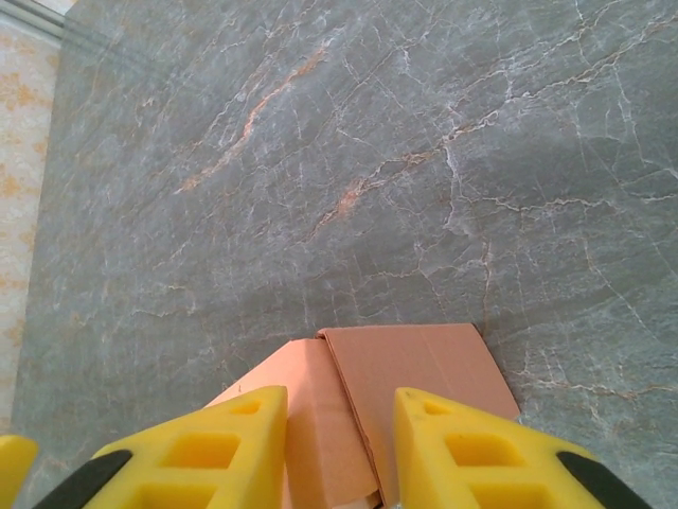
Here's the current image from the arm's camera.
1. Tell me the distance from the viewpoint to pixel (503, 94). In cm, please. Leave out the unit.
18.3
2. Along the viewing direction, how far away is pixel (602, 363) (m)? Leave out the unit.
0.149
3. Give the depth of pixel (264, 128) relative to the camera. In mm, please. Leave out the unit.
284
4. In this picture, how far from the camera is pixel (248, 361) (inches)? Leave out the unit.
10.5
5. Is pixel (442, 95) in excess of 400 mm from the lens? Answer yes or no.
no
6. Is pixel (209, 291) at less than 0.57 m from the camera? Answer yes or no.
yes
